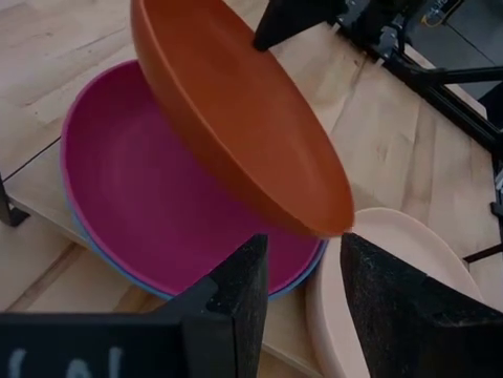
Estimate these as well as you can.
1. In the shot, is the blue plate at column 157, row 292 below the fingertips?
yes
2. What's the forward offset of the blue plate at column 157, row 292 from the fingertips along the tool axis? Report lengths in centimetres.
6.1
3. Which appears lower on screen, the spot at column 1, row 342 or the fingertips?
the spot at column 1, row 342
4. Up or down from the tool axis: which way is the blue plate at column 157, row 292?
down
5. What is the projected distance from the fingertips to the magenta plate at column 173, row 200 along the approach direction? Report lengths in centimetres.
12.7
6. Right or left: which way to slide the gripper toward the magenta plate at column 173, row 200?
left
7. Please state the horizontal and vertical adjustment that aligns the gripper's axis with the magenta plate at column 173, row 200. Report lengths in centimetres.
left 8.5; down 3.2
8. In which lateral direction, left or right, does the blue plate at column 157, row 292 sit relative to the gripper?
left
